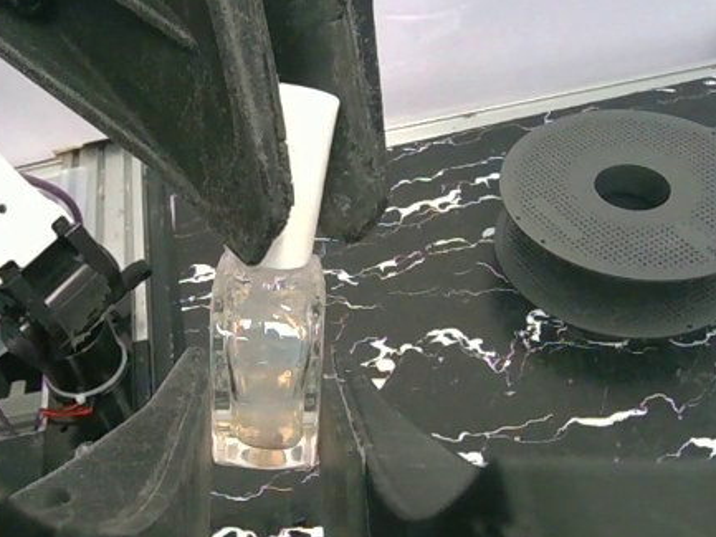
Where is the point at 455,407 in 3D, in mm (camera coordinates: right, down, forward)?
(69, 100, 528)

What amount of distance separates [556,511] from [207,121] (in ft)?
0.321

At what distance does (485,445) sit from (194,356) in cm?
40.3

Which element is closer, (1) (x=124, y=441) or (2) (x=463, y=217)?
(1) (x=124, y=441)

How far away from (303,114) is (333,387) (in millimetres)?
46

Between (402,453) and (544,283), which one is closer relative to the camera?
(402,453)

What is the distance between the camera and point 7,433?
1.751ft

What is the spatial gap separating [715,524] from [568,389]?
52.2 cm

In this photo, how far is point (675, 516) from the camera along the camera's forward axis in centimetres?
3.4

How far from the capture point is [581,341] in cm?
56.2

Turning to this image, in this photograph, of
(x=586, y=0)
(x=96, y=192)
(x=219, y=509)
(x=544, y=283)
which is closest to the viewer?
(x=219, y=509)

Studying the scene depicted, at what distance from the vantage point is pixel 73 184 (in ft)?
2.444

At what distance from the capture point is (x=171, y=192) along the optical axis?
2.366 ft

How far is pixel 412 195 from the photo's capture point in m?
0.688

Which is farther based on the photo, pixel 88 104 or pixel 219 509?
pixel 219 509

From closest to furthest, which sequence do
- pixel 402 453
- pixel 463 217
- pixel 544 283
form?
pixel 402 453
pixel 544 283
pixel 463 217

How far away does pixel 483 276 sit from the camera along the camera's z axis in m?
0.612

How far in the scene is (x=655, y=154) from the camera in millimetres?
601

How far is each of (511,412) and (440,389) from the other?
5.2 cm

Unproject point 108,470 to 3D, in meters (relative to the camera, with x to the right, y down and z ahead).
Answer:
(-0.030, 0.024, 0.082)

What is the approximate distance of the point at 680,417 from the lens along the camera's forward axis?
513 mm

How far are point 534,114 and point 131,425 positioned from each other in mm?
715

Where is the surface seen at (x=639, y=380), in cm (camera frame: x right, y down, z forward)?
(19.9, 8.1, 53.5)
